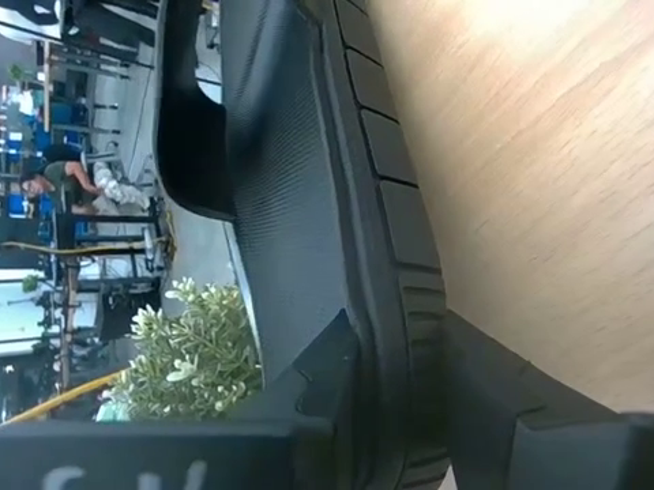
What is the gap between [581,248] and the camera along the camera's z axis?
4.07 inches

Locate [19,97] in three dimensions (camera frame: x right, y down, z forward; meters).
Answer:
(-2.752, -1.328, 4.138)

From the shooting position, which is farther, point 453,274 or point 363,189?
point 453,274

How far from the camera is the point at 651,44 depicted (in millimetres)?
90

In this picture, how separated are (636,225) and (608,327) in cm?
2.4

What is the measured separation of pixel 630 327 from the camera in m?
0.09

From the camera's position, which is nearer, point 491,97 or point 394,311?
point 394,311

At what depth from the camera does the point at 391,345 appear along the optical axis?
0.09 meters

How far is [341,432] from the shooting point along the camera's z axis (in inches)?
2.55

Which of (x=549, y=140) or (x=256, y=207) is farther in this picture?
(x=256, y=207)

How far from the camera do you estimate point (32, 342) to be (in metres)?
4.17

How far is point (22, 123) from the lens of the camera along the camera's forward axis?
416.2cm

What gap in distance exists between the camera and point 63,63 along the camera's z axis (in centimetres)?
433.5

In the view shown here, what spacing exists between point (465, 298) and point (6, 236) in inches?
182.98

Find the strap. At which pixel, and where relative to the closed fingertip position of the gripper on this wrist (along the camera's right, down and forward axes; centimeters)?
[196,136], offset (-7.5, -6.8, 9.4)

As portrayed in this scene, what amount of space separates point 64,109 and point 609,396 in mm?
5150

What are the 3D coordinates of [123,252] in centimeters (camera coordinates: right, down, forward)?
(-197.6, 7.4, 443.7)

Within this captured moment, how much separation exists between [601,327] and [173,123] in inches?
6.91
